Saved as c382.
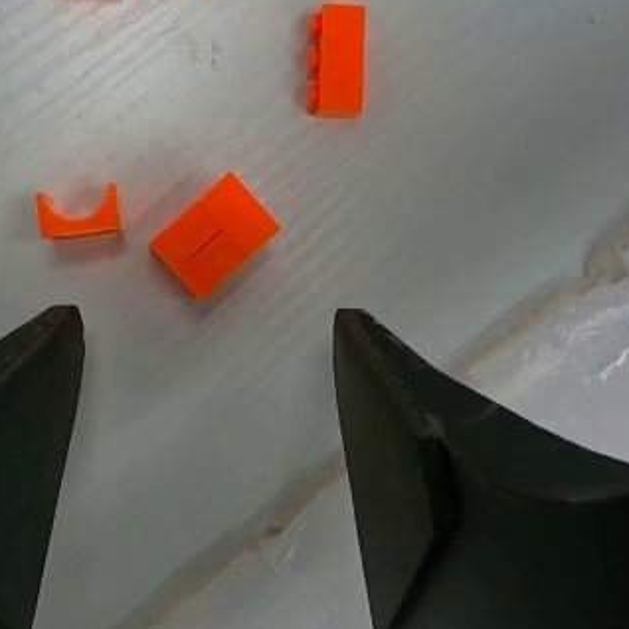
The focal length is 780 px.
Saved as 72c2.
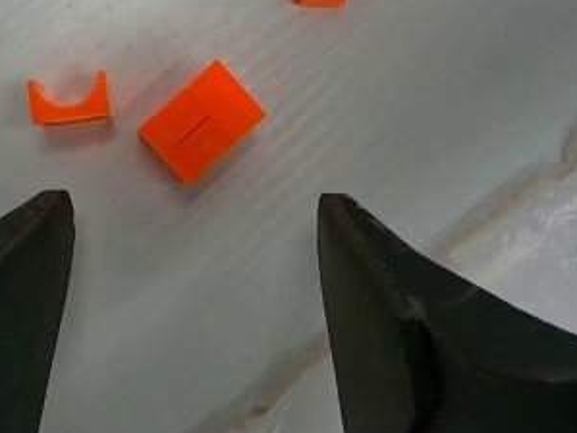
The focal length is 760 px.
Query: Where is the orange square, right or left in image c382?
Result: left
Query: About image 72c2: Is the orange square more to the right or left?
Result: left
